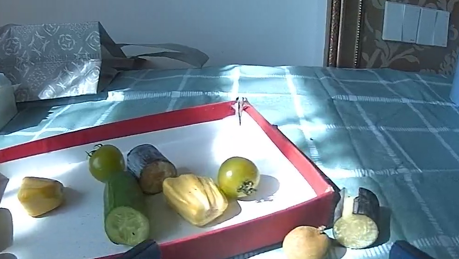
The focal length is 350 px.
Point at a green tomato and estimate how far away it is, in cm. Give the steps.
Position in the image: (239, 176)
Edge pixels: (217, 177), (259, 177)
Apparent span = 259 − 217 = 42 px
Actual span ≈ 3.4 cm
Depth = focal length × actual span / apparent span = 350 × 3.4 / 42 = 28.3 cm
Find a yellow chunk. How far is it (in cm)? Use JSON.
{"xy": [40, 195], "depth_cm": 24.1}
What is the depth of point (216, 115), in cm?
38.7
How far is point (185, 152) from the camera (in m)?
0.35
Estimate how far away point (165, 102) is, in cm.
47.9
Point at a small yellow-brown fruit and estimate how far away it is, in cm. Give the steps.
Position in the image: (305, 246)
Edge pixels: (282, 247), (329, 247)
Apparent span = 329 − 282 = 47 px
Actual span ≈ 3.1 cm
Depth = focal length × actual span / apparent span = 350 × 3.1 / 47 = 23.1 cm
